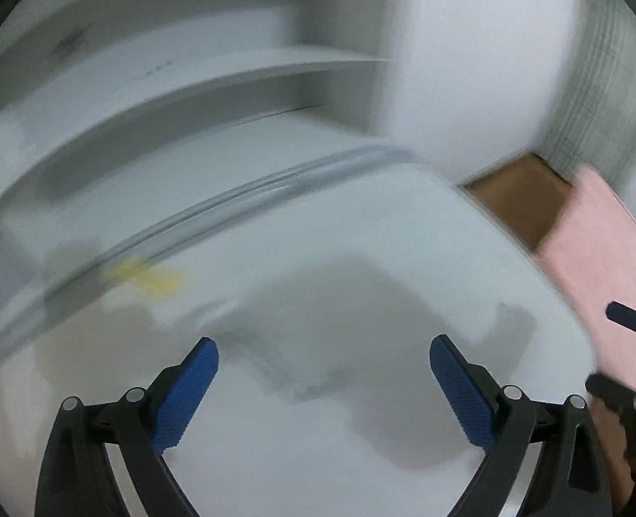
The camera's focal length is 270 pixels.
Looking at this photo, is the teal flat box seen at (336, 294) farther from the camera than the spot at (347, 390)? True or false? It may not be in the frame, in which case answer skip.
skip

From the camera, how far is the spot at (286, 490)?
4.8 inches

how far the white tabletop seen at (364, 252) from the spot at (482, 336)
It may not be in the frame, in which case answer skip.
5.2 inches

